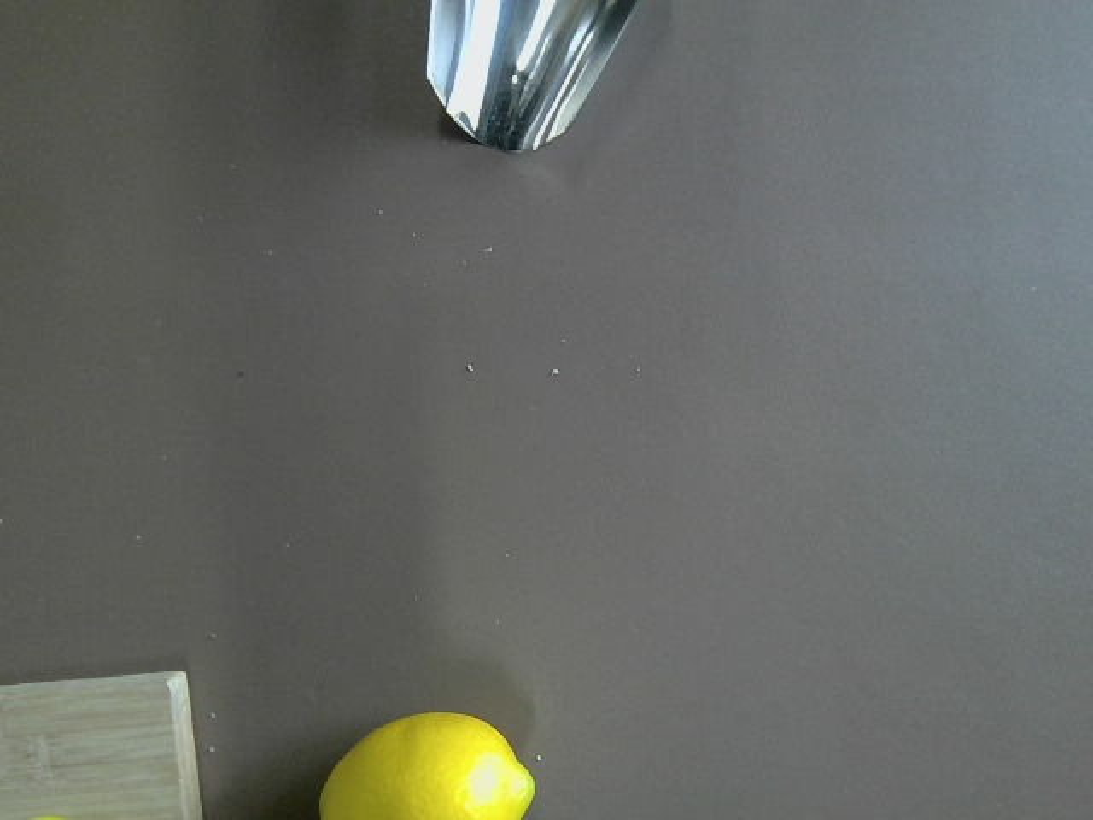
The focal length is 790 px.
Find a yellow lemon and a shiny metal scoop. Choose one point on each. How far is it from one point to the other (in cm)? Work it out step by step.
Yellow lemon: pixel (434, 764), depth ≈ 31.9 cm
Shiny metal scoop: pixel (514, 64), depth ≈ 34.6 cm
Difference in the image plane ≈ 29.6 cm
Depth difference = 34.6 - 31.9 = 2.7 cm
Straight-line distance = √(difference in the image plane² + depth difference²) = √(29.6² + 2.7²) = 29.7 cm
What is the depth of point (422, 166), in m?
0.37
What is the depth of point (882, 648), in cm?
36.4
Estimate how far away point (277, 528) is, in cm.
36.7
